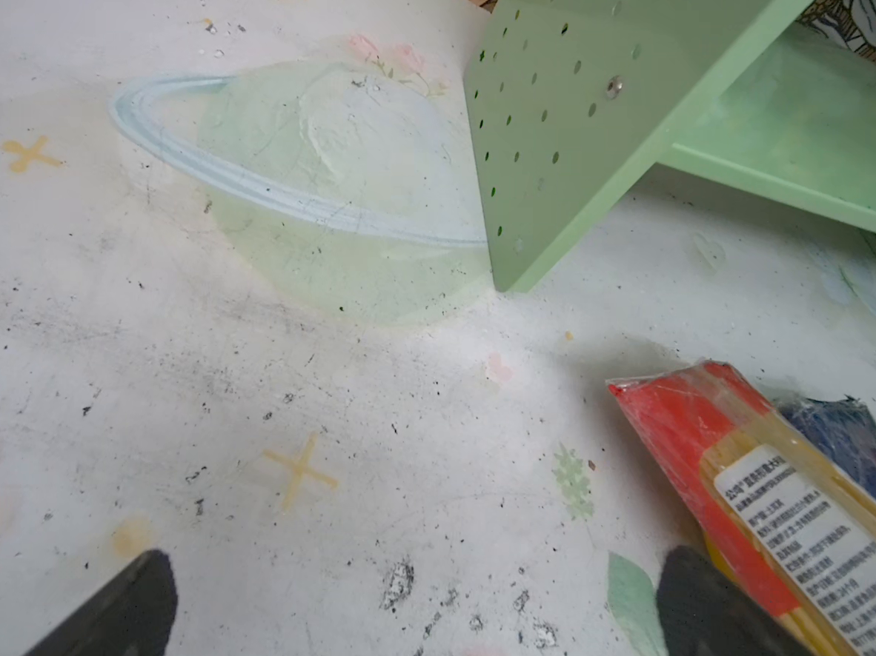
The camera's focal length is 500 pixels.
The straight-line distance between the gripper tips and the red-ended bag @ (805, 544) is 19.1 cm.
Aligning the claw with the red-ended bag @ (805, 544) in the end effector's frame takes 15.6 cm to the right and 8.4 cm down.
